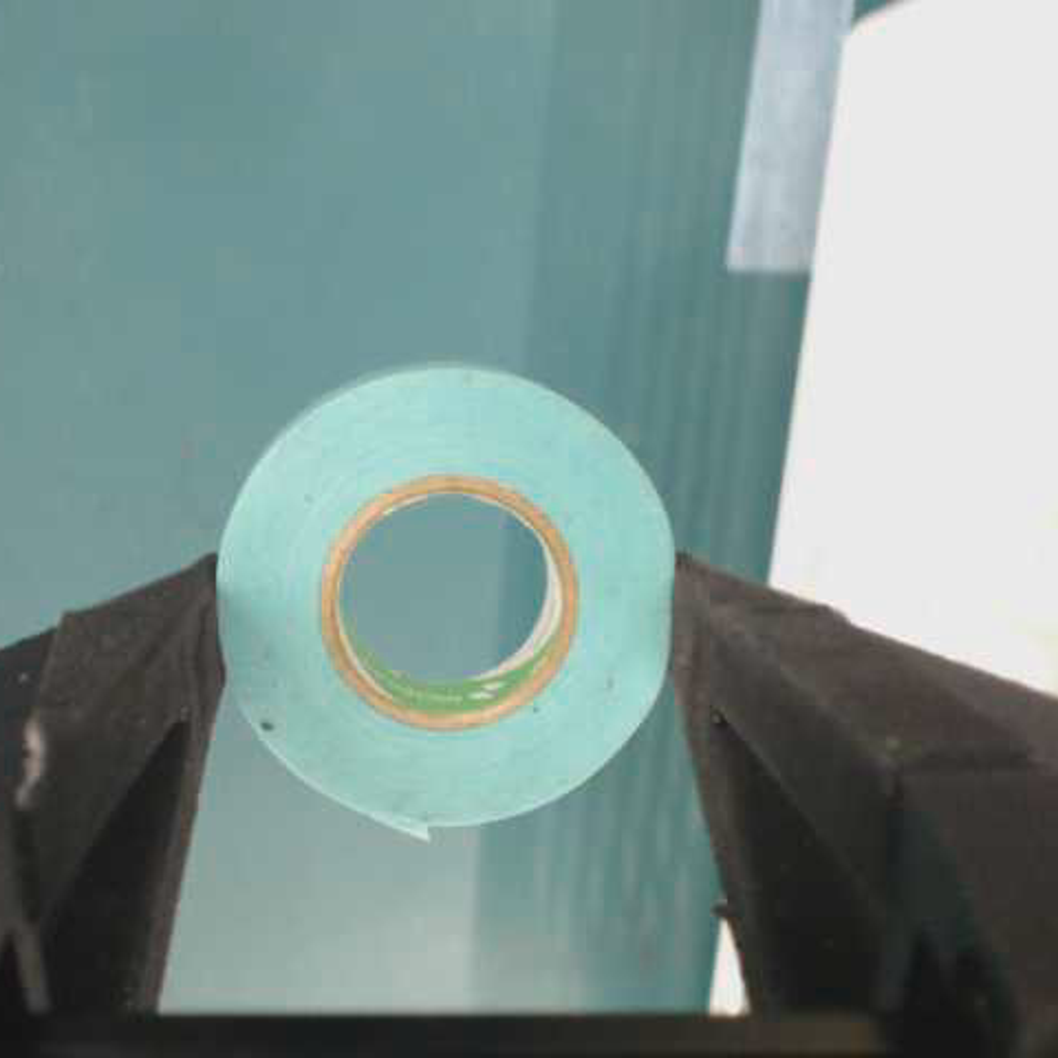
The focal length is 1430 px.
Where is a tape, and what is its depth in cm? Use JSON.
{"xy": [419, 754], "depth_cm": 16.4}
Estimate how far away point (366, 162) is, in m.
0.257
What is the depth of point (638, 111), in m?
0.263
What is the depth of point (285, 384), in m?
0.264
